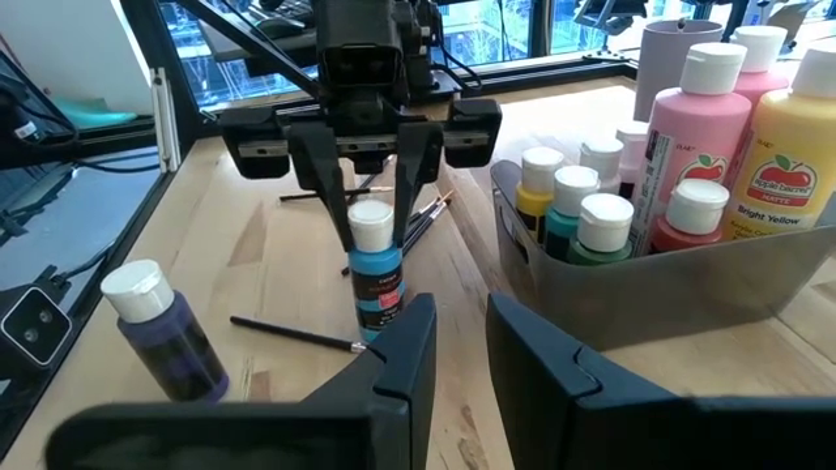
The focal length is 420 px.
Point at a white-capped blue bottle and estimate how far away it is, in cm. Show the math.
Position in the image: (379, 285)
Edges: (352, 272), (401, 267)
Size in pixels = √((401 − 352)² + (272 − 267)²) = 49 px
True size ≈ 3.1 cm
Distance = focal length × true size / size in pixels = 420 × 3.1 / 49 = 26.6 cm
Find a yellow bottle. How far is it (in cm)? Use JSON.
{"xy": [785, 183], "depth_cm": 23.7}
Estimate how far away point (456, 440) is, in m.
0.233
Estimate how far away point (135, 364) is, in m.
0.296
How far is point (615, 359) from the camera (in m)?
0.270
